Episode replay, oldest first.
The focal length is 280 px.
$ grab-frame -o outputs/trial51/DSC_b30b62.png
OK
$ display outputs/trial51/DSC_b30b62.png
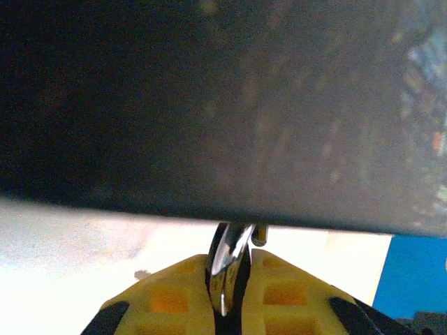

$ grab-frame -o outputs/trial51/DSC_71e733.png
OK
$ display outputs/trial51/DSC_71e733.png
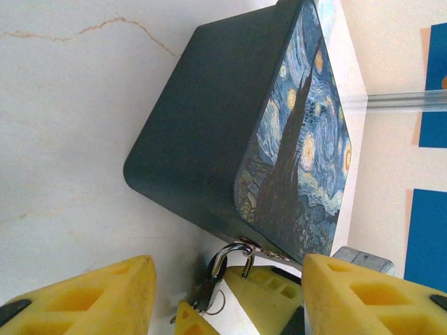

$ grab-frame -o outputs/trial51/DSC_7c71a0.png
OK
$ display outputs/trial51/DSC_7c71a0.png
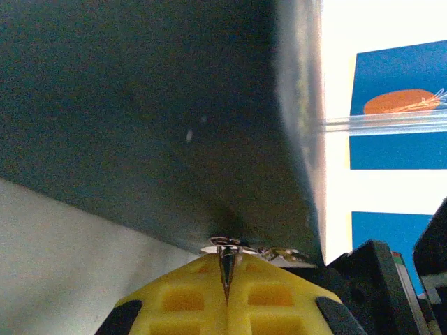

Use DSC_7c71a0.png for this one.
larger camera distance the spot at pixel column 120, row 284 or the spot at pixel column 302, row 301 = the spot at pixel column 120, row 284
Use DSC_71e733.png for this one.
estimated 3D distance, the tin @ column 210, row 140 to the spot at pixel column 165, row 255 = 4in
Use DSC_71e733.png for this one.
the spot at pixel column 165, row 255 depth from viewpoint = 7in
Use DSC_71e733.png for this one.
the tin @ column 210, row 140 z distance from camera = 5in
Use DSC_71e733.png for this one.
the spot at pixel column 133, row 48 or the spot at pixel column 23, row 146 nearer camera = the spot at pixel column 23, row 146
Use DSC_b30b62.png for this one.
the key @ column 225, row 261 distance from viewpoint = 3in
